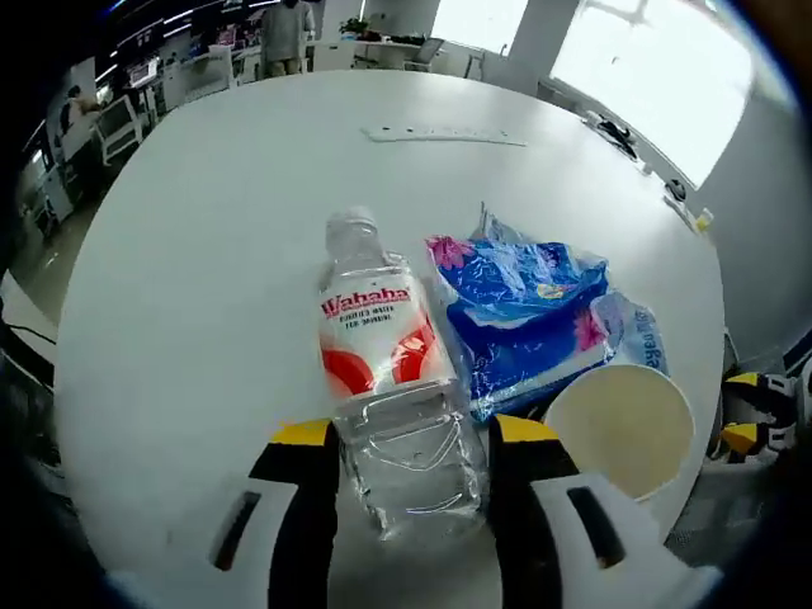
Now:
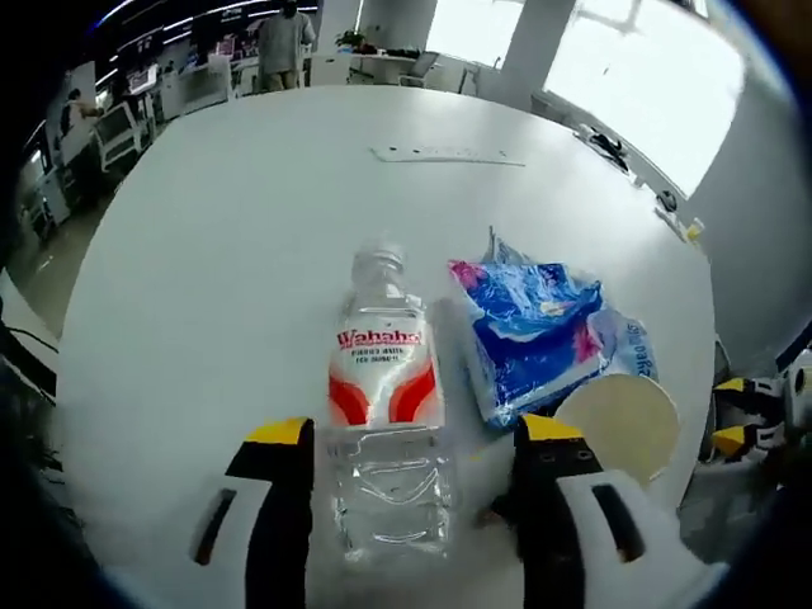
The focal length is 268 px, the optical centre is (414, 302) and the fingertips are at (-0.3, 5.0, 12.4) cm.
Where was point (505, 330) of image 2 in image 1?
[486, 317]
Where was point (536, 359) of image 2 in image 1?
[527, 347]
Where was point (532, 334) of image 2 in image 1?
[520, 320]
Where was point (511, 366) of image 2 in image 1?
[497, 354]
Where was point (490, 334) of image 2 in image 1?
[467, 321]
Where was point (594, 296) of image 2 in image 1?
[598, 278]
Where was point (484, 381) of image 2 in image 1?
[463, 369]
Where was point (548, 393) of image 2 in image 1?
[540, 385]
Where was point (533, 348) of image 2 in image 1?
[523, 334]
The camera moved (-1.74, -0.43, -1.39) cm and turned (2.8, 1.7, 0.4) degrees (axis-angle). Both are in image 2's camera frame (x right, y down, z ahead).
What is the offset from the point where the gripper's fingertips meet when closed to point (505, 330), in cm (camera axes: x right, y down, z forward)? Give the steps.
Match in image 1: (486, 317)
Lens distortion: too large to triangulate
Depth ≈ 14.8 cm
Right of the camera ≈ 5.3 cm
Down from the camera ≈ 1.6 cm
From the fingertips = (right, down, depth) − fingertips = (5.3, 1.6, 14.8) − (-0.3, 5.0, 12.4) = (5.6, -3.4, 2.4) cm
Between the fingers? no
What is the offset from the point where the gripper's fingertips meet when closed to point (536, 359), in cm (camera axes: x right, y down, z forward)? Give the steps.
Match in image 1: (527, 347)
Lens distortion: too large to triangulate
Depth ≈ 16.1 cm
Right of the camera ≈ 8.0 cm
Down from the camera ≈ 3.8 cm
From the fingertips = (right, down, depth) − fingertips = (8.0, 3.8, 16.1) − (-0.3, 5.0, 12.4) = (8.3, -1.2, 3.7) cm
Between the fingers? no
